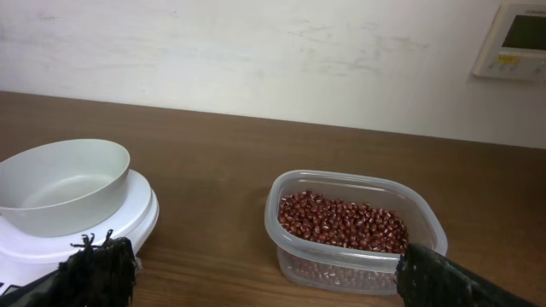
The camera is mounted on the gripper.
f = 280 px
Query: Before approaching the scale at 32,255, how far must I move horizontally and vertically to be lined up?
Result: 207 mm left and 109 mm down.
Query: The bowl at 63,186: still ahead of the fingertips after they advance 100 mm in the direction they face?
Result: Yes.
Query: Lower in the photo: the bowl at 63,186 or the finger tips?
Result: The finger tips.
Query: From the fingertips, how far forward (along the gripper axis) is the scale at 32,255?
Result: About 107 mm.
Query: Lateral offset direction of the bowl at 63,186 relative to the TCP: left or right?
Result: Left.
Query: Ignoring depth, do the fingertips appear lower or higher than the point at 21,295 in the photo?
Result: Higher.
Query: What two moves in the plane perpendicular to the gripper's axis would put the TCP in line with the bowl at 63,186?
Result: 234 mm left and 91 mm down.
